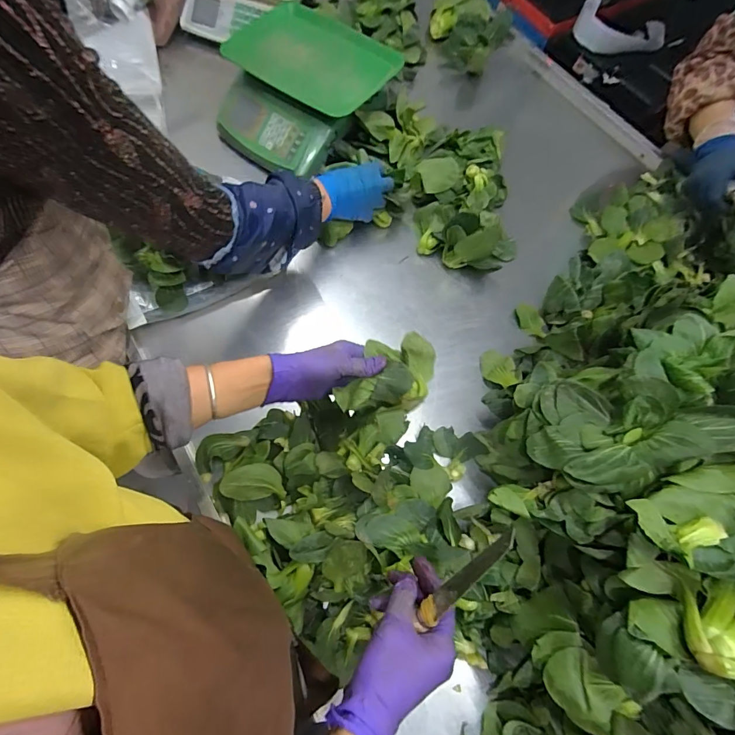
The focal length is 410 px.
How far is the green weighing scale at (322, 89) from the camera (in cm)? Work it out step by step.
Edges: (340, 19), (232, 149)
True span ≈ 33.3 cm
Span in pixels = sqrt((340 - 232)^2 + (149 - 19)^2) = 169 px
Depth = focal length * true span / span in pixels = 410 * 33.3 / 169 = 80.8 cm
